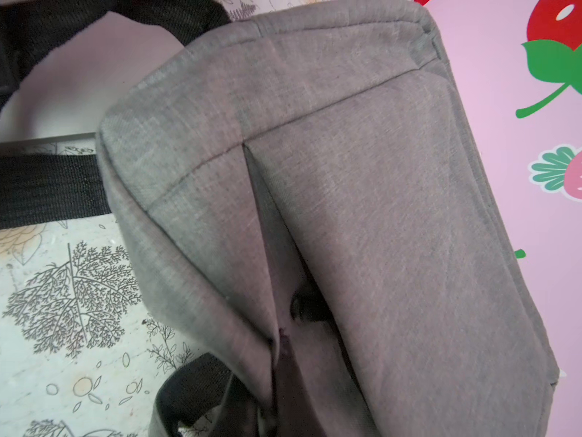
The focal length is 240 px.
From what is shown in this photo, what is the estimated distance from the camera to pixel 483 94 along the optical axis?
40.4 cm

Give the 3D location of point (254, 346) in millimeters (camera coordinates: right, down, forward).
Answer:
(-12, 40, 81)

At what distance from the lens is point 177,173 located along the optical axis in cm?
7.7

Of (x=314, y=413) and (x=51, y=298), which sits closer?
(x=314, y=413)

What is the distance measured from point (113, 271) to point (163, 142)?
106mm

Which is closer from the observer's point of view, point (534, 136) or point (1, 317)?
point (1, 317)

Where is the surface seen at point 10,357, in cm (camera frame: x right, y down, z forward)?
(-14.2, 6.6, 10.9)

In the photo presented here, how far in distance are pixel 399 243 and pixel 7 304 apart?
214mm

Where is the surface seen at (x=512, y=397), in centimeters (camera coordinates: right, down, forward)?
(18.6, 14.2, 23.2)

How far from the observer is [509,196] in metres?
0.416

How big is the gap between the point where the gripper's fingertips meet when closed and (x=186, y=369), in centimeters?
8.9

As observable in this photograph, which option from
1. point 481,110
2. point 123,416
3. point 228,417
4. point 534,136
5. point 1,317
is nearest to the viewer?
point 228,417

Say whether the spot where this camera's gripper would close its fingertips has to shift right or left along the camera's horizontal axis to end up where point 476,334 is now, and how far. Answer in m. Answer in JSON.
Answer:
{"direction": "right", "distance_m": 0.154}

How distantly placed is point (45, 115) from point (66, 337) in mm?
113

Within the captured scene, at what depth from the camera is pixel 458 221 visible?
0.223 meters

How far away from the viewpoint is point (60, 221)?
4.86 inches

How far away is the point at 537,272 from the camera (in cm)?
41.9

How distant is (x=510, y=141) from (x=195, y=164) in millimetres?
483

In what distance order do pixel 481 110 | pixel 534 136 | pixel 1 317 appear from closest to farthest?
pixel 1 317 < pixel 534 136 < pixel 481 110

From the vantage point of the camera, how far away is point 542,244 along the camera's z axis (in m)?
0.408

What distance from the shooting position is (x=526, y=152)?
39.0cm

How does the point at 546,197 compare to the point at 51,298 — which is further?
the point at 546,197

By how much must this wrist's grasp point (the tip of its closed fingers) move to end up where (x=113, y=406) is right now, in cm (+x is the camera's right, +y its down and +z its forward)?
(-9.5, 5.5, 4.0)

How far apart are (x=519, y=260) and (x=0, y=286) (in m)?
0.597

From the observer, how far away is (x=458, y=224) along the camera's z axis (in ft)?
0.728

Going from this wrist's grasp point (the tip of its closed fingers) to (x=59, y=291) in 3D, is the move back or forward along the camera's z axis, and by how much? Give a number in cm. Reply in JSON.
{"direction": "forward", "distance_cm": 2.7}
